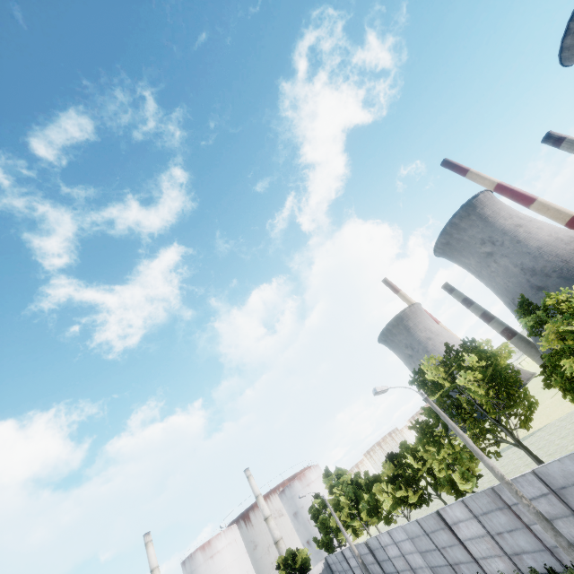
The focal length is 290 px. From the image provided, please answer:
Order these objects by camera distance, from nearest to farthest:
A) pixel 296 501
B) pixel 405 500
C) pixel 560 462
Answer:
pixel 560 462 < pixel 405 500 < pixel 296 501

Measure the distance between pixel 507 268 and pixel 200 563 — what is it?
10095cm

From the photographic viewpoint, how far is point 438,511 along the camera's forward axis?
18.8 metres

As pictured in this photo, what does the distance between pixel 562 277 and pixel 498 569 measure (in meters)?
76.1

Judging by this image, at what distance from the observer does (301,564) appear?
42125 mm

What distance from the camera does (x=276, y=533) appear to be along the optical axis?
64.5 meters

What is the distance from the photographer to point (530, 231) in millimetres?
75812

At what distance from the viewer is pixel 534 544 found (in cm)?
1395

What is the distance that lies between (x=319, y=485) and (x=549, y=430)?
56.0 meters

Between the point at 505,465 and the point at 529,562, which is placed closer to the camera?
the point at 529,562

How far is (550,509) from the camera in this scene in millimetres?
12875

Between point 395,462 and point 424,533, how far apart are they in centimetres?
811

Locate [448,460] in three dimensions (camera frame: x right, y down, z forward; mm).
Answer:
(13599, 14579, 24109)

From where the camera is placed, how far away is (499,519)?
15242 millimetres

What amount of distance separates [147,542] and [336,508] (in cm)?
5251

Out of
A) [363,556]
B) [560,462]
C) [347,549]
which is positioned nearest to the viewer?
[560,462]

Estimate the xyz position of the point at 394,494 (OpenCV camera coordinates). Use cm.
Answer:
(1071, 2074, 2867)

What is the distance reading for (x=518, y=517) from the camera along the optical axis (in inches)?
560

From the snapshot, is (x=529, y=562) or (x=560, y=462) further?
(x=529, y=562)

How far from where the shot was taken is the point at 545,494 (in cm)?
1285

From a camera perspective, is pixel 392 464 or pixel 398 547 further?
pixel 392 464

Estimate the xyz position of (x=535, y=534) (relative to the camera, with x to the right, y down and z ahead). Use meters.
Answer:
(11.92, 11.83, 13.74)

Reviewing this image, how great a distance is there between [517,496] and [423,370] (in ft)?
26.3
